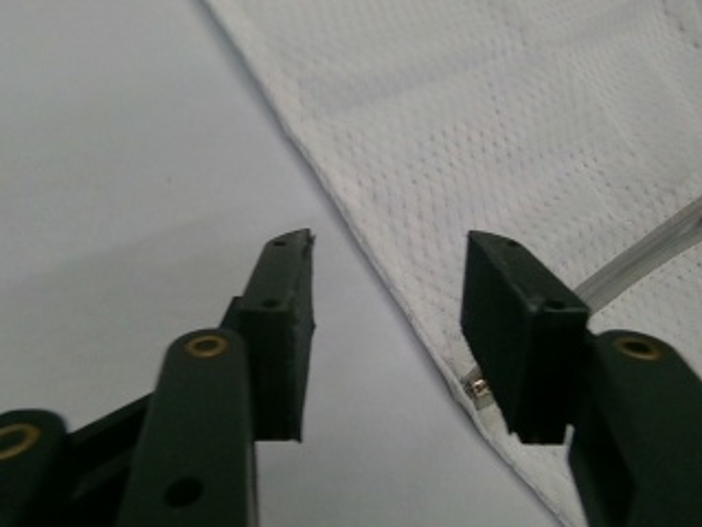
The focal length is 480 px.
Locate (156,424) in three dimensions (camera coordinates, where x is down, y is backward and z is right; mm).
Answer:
(20, -58, -24)

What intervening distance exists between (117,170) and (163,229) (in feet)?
0.08

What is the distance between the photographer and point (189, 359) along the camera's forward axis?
7.0 centimetres

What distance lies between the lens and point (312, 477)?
0.14 meters

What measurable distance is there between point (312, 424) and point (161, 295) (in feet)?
0.20

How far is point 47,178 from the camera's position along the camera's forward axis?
144mm

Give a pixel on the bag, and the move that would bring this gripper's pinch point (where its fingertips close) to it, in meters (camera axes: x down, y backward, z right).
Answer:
(536, 165), offset (-0.045, -0.099, 0.074)

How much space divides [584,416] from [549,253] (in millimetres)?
132

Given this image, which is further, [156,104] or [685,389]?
[156,104]

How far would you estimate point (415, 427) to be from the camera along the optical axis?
153 millimetres

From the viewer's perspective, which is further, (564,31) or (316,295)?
(564,31)

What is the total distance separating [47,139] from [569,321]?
157 mm

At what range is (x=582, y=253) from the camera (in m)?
0.20

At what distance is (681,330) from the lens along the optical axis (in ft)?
0.67

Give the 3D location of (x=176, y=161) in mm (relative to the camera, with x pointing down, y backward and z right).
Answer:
(-35, -160, -59)

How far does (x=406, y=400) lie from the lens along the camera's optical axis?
156 mm

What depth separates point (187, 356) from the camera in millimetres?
71
